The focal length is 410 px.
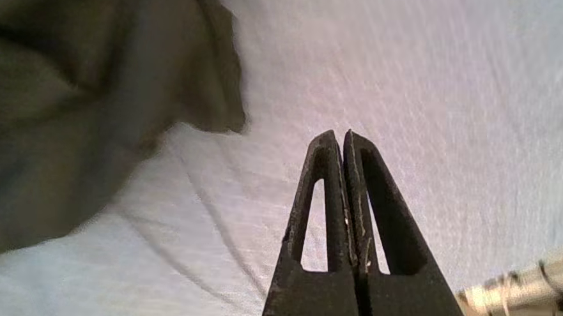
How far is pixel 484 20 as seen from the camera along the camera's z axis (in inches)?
8.37

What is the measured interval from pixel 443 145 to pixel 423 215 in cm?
4.7

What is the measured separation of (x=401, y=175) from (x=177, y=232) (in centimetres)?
12.7

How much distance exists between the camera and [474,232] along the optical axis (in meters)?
0.265

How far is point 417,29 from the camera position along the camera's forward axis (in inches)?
8.19

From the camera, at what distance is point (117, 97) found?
18.9cm

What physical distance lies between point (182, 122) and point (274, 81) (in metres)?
0.047

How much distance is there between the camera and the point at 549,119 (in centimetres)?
24.2

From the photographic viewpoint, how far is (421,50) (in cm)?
21.2

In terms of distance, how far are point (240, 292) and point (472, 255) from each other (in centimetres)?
15.7

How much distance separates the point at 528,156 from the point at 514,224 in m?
0.049

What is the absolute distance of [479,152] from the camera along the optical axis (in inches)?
9.51

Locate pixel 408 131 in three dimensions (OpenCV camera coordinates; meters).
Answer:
(0.071, -0.015, 0.227)

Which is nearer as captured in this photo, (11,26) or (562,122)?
(11,26)

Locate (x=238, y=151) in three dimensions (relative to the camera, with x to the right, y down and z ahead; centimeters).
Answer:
(-2.0, -0.3, 20.1)

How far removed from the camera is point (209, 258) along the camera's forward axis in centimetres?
21.6

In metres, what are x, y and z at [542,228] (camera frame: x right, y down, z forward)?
(0.180, 0.049, 0.275)

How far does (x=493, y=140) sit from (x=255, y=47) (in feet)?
0.501

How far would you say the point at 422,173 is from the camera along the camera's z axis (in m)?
0.240
